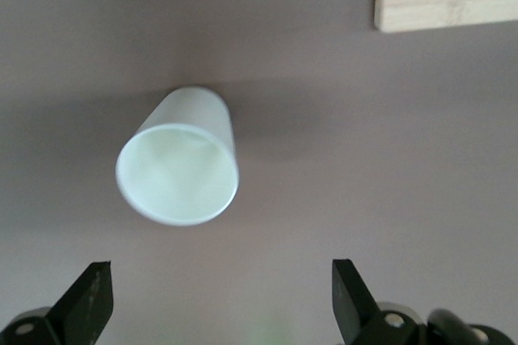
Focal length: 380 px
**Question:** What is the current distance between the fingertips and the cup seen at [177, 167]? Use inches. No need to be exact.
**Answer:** 5 in from the fingertips.

